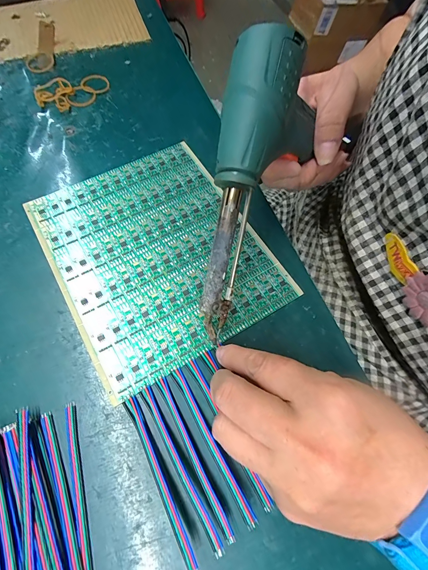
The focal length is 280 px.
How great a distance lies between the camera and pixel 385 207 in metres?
0.201

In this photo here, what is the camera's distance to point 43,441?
0.169 metres

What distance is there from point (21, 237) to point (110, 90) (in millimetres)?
206

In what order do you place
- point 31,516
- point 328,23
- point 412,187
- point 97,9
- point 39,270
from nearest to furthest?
1. point 31,516
2. point 412,187
3. point 39,270
4. point 97,9
5. point 328,23

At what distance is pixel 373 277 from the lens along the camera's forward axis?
22.5cm

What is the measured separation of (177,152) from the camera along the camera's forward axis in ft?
0.913

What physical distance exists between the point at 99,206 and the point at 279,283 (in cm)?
17.3

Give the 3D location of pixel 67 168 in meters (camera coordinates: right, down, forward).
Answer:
(-0.143, -0.113, 0.261)

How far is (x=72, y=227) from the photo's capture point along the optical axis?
9.15 inches

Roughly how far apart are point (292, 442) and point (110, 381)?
0.125 metres

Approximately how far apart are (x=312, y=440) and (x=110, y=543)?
137 millimetres

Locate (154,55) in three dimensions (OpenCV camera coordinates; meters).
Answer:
(-0.077, -0.294, 0.353)

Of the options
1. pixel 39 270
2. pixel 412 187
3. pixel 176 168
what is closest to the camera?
pixel 412 187

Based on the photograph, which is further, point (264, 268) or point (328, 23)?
point (328, 23)

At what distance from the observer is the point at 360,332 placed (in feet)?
0.838

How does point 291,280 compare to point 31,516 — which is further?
point 291,280

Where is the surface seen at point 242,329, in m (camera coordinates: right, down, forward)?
(0.021, 0.034, 0.212)

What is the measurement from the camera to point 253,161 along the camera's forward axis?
0.167 metres

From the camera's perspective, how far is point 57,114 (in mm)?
287

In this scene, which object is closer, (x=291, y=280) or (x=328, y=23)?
(x=291, y=280)

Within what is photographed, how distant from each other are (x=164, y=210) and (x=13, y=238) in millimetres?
131

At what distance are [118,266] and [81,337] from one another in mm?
63

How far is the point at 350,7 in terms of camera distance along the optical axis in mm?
1542
